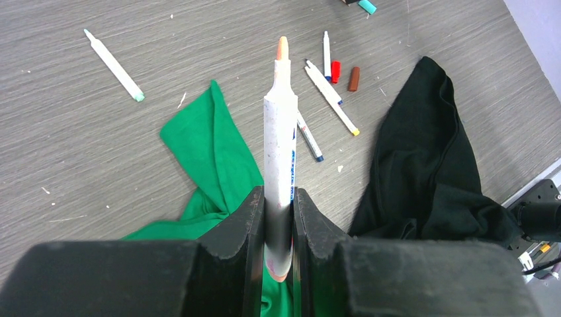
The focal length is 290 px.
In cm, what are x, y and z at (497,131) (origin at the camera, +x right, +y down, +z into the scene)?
(39.8, -5.2, 51.7)

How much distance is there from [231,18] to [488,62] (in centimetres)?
48.7

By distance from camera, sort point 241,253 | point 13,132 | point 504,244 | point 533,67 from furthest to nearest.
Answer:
point 533,67
point 504,244
point 13,132
point 241,253

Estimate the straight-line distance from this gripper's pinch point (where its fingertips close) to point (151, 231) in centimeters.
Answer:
23.4

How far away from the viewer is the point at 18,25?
0.341 meters

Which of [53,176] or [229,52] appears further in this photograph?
[229,52]

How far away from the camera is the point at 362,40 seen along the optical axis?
1.545 feet

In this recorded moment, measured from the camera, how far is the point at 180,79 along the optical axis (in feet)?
1.252

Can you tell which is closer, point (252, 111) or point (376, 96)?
point (252, 111)

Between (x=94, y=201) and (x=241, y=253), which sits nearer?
(x=241, y=253)

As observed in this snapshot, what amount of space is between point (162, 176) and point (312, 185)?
0.654 ft

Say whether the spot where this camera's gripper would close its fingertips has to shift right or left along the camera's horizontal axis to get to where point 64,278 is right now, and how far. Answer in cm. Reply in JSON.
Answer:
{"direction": "left", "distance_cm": 2.2}

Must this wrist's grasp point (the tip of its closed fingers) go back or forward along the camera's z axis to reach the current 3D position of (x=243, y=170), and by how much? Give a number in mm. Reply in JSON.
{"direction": "forward", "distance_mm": 218}

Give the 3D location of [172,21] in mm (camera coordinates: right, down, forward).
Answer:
(-149, -192, 392)

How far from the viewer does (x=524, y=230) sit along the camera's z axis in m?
0.466

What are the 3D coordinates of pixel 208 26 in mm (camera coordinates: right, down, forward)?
(-102, -191, 404)

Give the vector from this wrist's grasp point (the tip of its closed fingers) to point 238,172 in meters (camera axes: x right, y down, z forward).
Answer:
(-0.051, -0.002, 0.214)

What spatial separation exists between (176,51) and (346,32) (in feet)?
0.879

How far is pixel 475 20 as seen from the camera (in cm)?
55.2

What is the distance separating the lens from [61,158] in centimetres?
32.9

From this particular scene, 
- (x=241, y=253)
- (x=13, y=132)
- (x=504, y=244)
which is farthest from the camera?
(x=504, y=244)

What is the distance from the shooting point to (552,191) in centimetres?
51.6

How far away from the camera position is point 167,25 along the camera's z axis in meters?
0.389

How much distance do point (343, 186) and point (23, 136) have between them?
15.85 inches

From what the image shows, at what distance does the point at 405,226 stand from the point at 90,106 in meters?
0.411

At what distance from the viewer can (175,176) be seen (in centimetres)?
35.9

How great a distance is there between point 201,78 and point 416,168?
0.340 m
